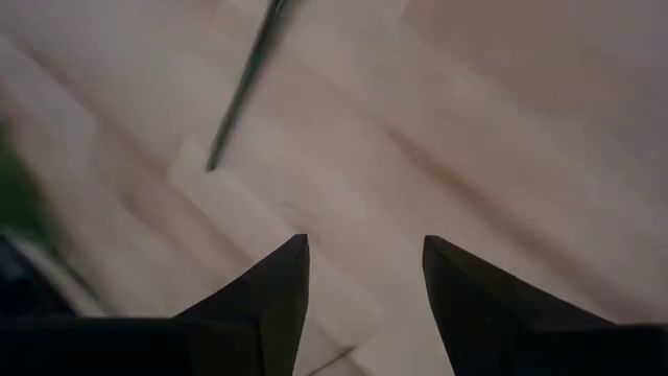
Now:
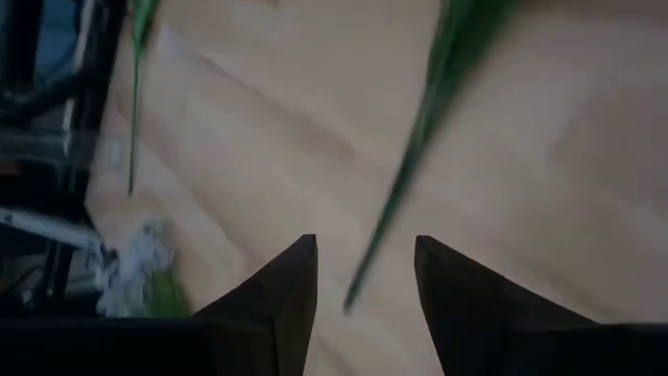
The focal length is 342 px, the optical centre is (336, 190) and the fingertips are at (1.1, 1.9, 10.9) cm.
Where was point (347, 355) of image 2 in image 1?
[211, 213]
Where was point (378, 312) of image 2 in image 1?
[246, 177]
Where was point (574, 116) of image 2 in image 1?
out of view
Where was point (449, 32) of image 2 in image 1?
out of view
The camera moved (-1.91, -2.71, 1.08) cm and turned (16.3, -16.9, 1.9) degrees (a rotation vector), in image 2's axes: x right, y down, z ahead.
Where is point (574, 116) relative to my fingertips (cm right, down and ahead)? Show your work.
Match in image 1: out of view, so can't triangulate
Depth by eye ~ 16.4 cm
Right of the camera ~ 11.6 cm
Down from the camera ~ -3.6 cm
From the fingertips = (right, down, depth) - fingertips = (11.6, -3.6, 16.4) - (1.1, 1.9, 10.9) = (10.5, -5.5, 5.5) cm
Between the fingers? no
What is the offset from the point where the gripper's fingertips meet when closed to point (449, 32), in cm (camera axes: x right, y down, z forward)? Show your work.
Match in image 1: out of view, so can't triangulate
Depth by eye ~ 18.7 cm
Right of the camera = (x - centre x) * depth / focal length = (449 - 336) * 18.7 / 342 = 6.2 cm
Down from the camera = (y - centre y) * depth / focal length = (32 - 190) * 18.7 / 342 = -8.6 cm
From the fingertips = (right, down, depth) - fingertips = (6.2, -8.6, 18.7) - (1.1, 1.9, 10.9) = (5.1, -10.5, 7.8) cm
Between the fingers? no
